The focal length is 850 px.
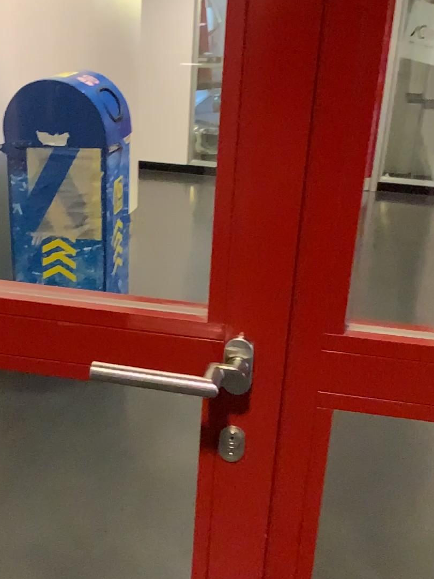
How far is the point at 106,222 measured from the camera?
317 centimetres

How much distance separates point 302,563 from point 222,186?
19.1 inches

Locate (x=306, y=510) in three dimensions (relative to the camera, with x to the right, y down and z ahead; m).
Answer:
(0.11, 0.27, 1.02)

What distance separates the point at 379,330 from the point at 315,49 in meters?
0.31

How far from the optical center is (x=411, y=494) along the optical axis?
2.64 metres

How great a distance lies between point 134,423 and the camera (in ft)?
9.89

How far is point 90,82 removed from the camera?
127 inches

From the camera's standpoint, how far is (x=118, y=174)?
10.3ft

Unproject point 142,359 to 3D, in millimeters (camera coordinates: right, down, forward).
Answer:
(-85, 79, 971)

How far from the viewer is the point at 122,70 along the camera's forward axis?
499cm

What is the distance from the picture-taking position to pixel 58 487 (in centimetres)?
258

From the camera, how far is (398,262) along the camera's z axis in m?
2.11

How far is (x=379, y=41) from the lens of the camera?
827mm

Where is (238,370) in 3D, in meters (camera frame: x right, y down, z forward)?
(0.02, 0.09, 0.95)

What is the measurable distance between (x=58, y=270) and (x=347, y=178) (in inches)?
96.1
